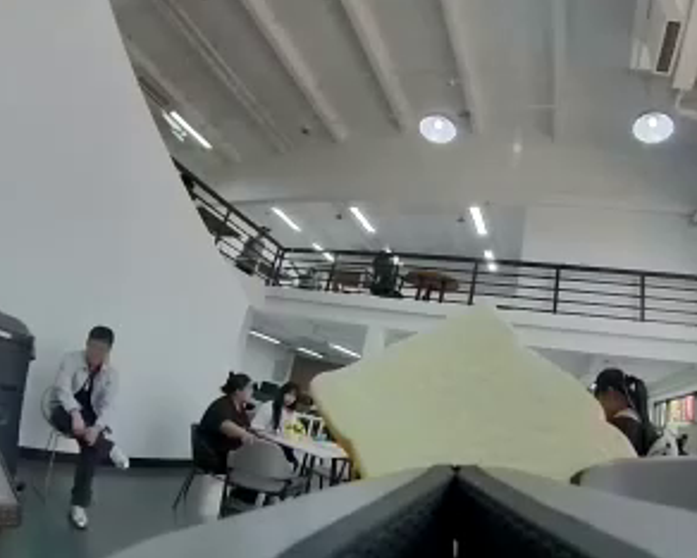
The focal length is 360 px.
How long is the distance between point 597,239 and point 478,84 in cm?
315.9

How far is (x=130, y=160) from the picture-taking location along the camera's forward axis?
2986mm

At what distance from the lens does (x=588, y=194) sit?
481.6cm

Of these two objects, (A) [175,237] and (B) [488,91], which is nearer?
(A) [175,237]

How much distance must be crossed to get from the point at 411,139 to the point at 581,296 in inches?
172.25

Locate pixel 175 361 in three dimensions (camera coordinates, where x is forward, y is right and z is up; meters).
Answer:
(3.634, -1.786, -0.814)

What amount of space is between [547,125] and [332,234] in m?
6.51

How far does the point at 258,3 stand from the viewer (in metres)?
4.89

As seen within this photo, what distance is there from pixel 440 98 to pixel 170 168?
4596 mm

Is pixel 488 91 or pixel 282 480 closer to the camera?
pixel 282 480

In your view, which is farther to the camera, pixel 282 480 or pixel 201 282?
pixel 201 282

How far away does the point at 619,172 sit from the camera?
4622mm

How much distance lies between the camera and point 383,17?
4.78 m

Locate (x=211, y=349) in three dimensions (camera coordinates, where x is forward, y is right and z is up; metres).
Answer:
(4.076, -1.562, -0.774)

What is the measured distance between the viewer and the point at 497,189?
18.528ft

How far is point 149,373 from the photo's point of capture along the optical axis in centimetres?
334.0

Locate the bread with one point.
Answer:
(459, 397)

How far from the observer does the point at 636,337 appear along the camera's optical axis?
3.61m
